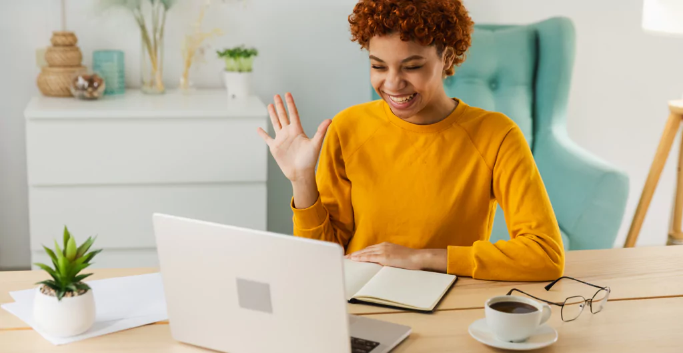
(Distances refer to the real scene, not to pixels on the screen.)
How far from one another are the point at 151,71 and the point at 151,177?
53 centimetres

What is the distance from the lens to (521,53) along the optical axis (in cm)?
282

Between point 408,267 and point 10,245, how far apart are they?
7.41ft

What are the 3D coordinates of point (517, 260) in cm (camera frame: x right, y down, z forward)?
(32, 15, 138)

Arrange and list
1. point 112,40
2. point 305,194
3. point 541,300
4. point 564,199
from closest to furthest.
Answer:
point 541,300, point 305,194, point 564,199, point 112,40

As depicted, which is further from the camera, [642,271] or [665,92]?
[665,92]

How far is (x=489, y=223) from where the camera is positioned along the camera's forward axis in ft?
5.46

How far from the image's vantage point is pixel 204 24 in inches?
120

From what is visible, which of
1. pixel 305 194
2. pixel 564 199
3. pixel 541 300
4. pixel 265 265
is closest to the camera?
pixel 265 265

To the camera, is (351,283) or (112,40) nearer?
(351,283)

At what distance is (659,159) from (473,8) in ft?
3.12

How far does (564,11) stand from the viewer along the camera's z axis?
3225 mm

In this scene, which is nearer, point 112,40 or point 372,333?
point 372,333

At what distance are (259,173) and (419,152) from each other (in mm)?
1210

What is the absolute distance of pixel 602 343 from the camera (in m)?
1.12

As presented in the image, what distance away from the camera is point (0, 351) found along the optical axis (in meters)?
1.07

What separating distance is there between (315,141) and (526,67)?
1591mm

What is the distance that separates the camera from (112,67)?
288 cm

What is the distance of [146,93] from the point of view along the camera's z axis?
2.93 metres

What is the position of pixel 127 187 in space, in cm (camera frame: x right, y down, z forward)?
(-75, 4, 268)

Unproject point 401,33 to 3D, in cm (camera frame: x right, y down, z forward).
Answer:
(12, -27, 147)

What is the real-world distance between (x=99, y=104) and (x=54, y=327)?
5.67ft

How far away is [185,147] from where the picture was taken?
2.67 m
